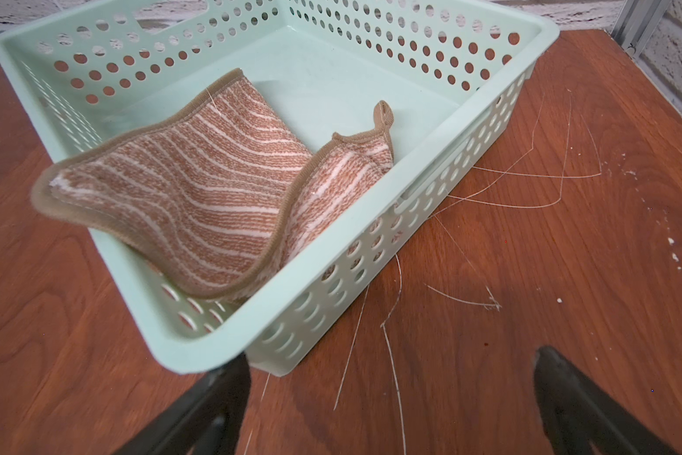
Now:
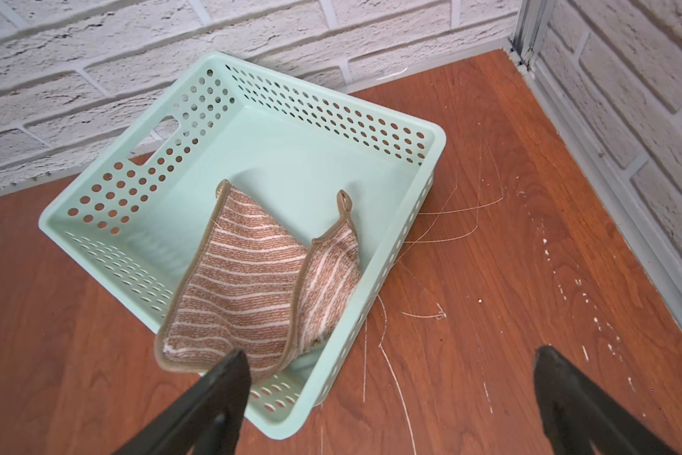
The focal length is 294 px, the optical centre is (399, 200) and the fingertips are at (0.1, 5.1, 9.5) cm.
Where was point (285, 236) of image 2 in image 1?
[296, 143]
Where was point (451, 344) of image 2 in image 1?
[503, 355]
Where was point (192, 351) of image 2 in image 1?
[102, 199]
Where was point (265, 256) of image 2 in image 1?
[263, 160]
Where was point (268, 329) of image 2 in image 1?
[239, 238]
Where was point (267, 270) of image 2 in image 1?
[260, 174]
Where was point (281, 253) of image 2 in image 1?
[285, 160]
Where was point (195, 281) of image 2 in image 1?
[157, 139]
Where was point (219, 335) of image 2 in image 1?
[162, 205]
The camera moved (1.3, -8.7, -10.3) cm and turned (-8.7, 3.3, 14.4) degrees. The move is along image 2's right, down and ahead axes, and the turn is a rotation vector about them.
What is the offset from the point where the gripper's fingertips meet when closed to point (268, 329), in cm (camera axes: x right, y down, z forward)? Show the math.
Match in image 1: (239, 238)
Lens distortion: small, but non-square pixels can throw off triangulation
Depth ≈ 27.2 cm
Right of the camera ≈ -12.2 cm
Down from the camera ≈ 11.1 cm
Offset = (right, down, depth) − fingertips = (-12.2, 11.1, 27.2) − (0.1, 5.1, 9.5) = (-12.3, 6.0, 17.7) cm
Between the fingers? no
